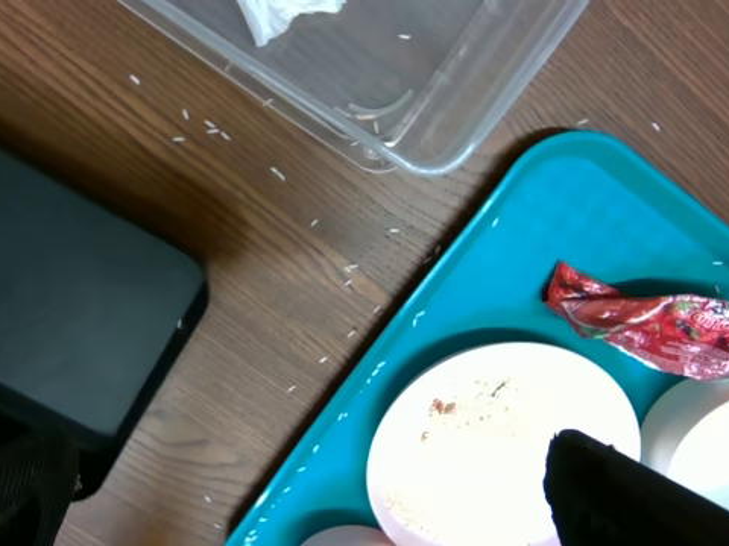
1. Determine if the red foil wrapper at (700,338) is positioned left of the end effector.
No.
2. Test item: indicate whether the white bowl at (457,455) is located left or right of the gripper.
Right.
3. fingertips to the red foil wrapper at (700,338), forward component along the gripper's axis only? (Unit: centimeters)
18.1 cm.
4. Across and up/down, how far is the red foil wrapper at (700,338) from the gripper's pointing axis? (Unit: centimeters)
Right: 23.7 cm and down: 9.5 cm.
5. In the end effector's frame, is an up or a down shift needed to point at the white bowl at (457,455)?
Down.
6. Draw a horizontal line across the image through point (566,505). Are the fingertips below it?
No.
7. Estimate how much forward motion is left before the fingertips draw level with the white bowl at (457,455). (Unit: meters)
0.184 m.
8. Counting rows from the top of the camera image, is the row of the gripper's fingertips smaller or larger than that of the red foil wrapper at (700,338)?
Larger.
